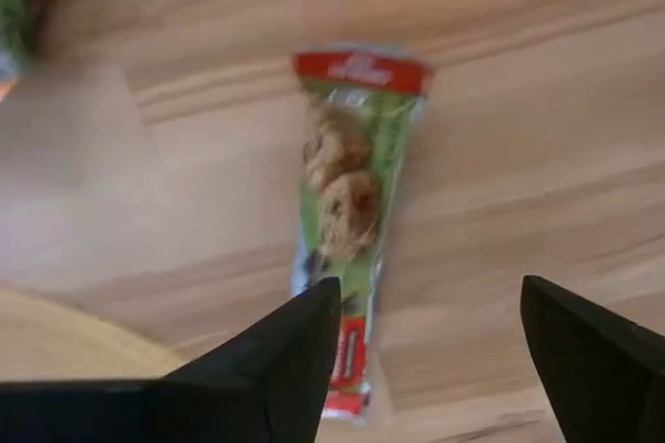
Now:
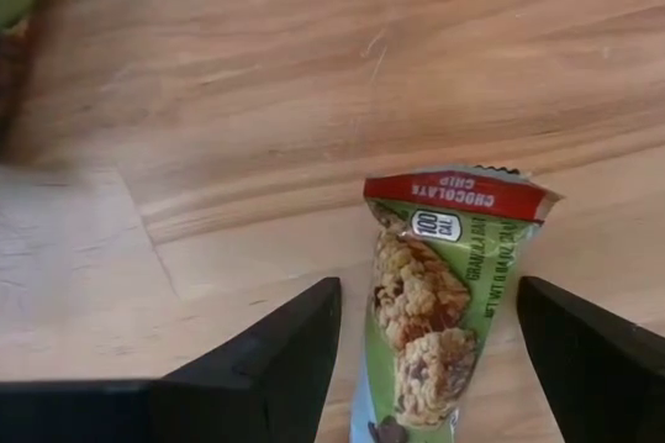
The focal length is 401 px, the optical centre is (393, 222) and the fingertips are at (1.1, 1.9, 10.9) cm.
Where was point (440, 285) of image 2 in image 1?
[349, 139]
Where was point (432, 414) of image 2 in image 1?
[346, 245]
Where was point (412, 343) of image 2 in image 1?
[329, 186]
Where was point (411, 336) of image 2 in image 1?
[328, 180]
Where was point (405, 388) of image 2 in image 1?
[325, 224]
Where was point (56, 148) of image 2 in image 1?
[75, 47]
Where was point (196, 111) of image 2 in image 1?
[176, 15]
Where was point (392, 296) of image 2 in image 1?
[315, 150]
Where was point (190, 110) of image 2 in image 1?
[172, 14]
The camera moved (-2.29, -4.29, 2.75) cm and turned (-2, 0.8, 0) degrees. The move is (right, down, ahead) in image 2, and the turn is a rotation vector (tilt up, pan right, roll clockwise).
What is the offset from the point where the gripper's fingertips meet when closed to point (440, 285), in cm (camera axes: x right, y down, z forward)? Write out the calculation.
Match in image 1: (349, 139)
Lens distortion: small
Without the rotation = (349, 139) rotated by (2, -0.8, 0) degrees = (343, 124)
Parallax in y = 124 - 285 = -161 px
Pixels from centre = 124 - 222 = -98 px
Depth = (focal length * move down - pixels from centre * move ahead) / parallax = (401 * (-4.29) - (-98) * 2.75) / (-161) = (-1720.29 - (-269.5)) / (-161) = -1450.79 / (-161) = 9.0 cm
Right of the camera = (x - centre x) * depth / focal length = (440 - 393) * 9.0 / 401 = 1.1 cm
Down from the camera = (y - centre y) * depth / focal length = (285 - 222) * 9.0 / 401 = 1.4 cm
Offset = (right, down, depth) - fingertips = (1.1, 1.4, 9.0) - (1.1, 1.9, 10.9) = (0.0, -0.5, -1.9) cm
Between the fingers? maybe
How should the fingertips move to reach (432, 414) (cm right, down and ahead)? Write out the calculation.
Match in image 1: (346, 245)
Lens distortion: small
Without the rotation = (346, 245) rotated by (2, -0.8, 0) degrees = (340, 231)
Parallax in y = 231 - 414 = -183 px
Pixels from centre = 231 - 222 = 9 px
Depth = (focal length * move down - pixels from centre * move ahead) / parallax = (401 * (-4.29) - 9 * 2.75) / (-183) = (-1720.29 - 24.75) / (-183) = -1745.04 / (-183) = 9.5 cm
Right of the camera = (x - centre x) * depth / focal length = (432 - 393) * 9.5 / 401 = 0.9 cm
Down from the camera = (y - centre y) * depth / focal length = (414 - 222) * 9.5 / 401 = 4.5 cm
Offset = (right, down, depth) - fingertips = (0.9, 4.5, 9.5) - (1.1, 1.9, 10.9) = (-0.2, 2.6, -1.4) cm
Between the fingers? no
